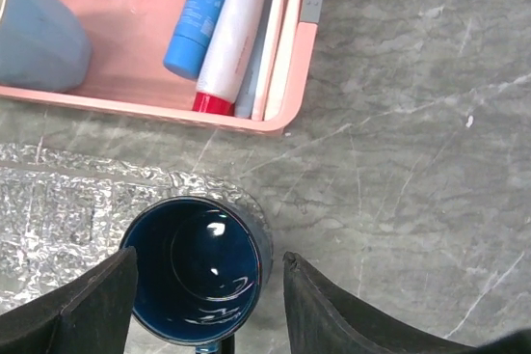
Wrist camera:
> depth from camera for the dark blue mug
Use centimeters. Return JSON.
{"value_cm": 32.5}
> Is the separation between the tray at <129, 12> and the tool tip below 37 centimeters? Return JSON.
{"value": true}
> Tell me whether the dark blue mug is left or right of the end effector. Return JSON.
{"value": "left"}
